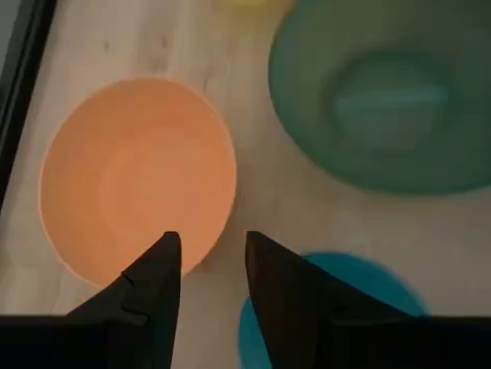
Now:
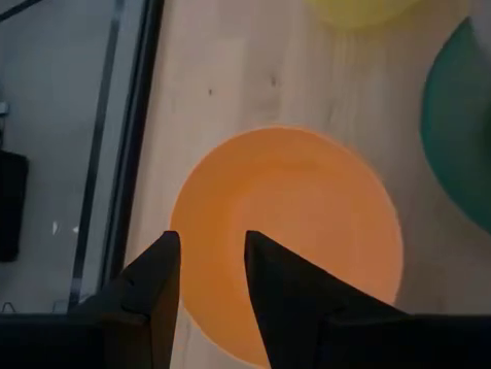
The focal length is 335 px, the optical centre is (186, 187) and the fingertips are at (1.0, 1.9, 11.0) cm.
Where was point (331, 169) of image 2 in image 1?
[199, 125]
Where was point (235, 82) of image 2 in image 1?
[129, 40]
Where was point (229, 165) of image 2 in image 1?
[110, 114]
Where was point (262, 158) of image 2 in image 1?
[142, 110]
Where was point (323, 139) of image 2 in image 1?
[196, 96]
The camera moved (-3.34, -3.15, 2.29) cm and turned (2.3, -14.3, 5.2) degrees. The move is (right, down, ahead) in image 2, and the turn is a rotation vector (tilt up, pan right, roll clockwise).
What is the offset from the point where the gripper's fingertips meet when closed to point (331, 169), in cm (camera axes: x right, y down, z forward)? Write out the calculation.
Match in image 1: (199, 125)
Lens distortion: small
Corrected for the turn = (199, 125) rotated by (-2.3, 14.3, -5.2) degrees = (279, 132)
Parallax in x = 279 − 331 = -52 px
Pixels from centre = 279 − 186 = 93 px
Depth = (focal length × move right − pixels from centre × move ahead) ÷ parallax = (335 × (-3.34) − 93 × 2.29) ÷ (-52) = (-1118.9 − 212.97) ÷ (-52) = -1331.87 ÷ (-52) = 25.6 cm
Right of the camera = (x − centre x) × depth ÷ focal length = (331 − 186) × 25.6 ÷ 335 = 11.1 cm
Down from the camera = (y − centre y) × depth ÷ focal length = (169 − 187) × 25.6 ÷ 335 = -1.4 cm
Offset = (right, down, depth) − fingertips = (11.1, -1.4, 25.6) − (1.0, 1.9, 11.0) = (10.1, -3.3, 14.6) cm
Between the fingers? no
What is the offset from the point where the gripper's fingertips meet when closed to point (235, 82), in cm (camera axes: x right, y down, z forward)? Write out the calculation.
Match in image 1: (129, 40)
Lens distortion: small
Corrected for the turn = (129, 40) rotated by (-2.3, 14.3, -5.2) degrees = (201, 60)
Parallax in x = 201 − 235 = -34 px
Pixels from centre = 201 − 186 = 15 px
Depth = (focal length × move right − pixels from centre × move ahead) ÷ parallax = (335 × (-3.34) − 15 × 2.29) ÷ (-34) = (-1118.9 − 34.35) ÷ (-34) = -1153.25 ÷ (-34) = 33.9 cm
Right of the camera = (x − centre x) × depth ÷ focal length = (235 − 186) × 33.9 ÷ 335 = 5.0 cm
Down from the camera = (y − centre y) × depth ÷ focal length = (82 − 187) × 33.9 ÷ 335 = -10.6 cm
Offset = (right, down, depth) − fingertips = (5.0, -10.6, 33.9) − (1.0, 1.9, 11.0) = (4.0, -12.5, 22.9) cm
Between the fingers? no
